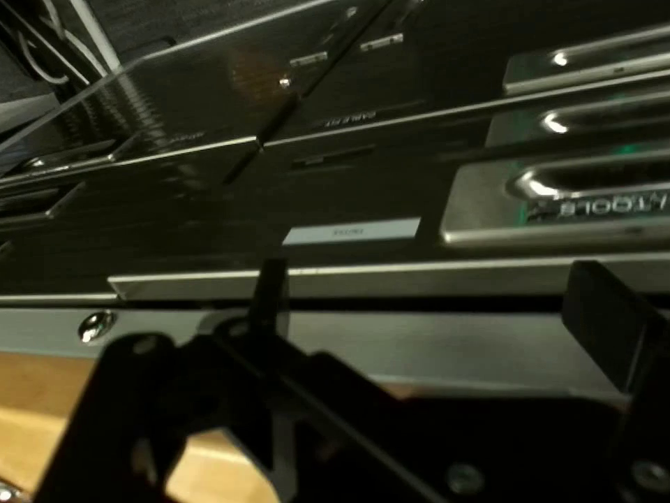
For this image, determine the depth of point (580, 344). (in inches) 6.6 in
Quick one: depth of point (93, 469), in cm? 7.5 cm
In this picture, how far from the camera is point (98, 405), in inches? 3.5 in
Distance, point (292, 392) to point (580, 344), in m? 0.116 m
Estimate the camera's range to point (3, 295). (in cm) 34.9 cm
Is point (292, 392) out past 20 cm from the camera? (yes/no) No
